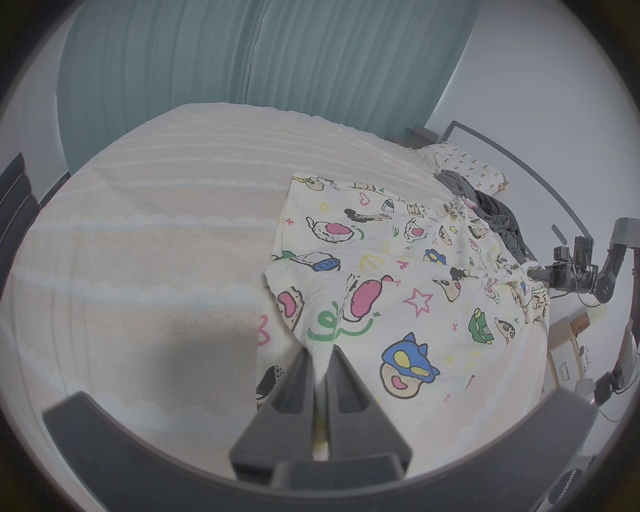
- camera proximity the spot at pixel (x=234, y=176) vs the spot at pixel (x=380, y=294): spot at pixel (x=380, y=294)
- nearest to cam (the spot at pixel (x=196, y=290)|the spot at pixel (x=307, y=164)): spot at pixel (x=196, y=290)
- the spot at pixel (x=370, y=290) depth (from camera) (centimetres): 12.3
- est. distance the spot at pixel (x=307, y=164) to the spot at pixel (x=370, y=290) (centimetres): 26.9
- the spot at pixel (x=234, y=176) ↔ the spot at pixel (x=211, y=254) distance (centimetres): 13.8
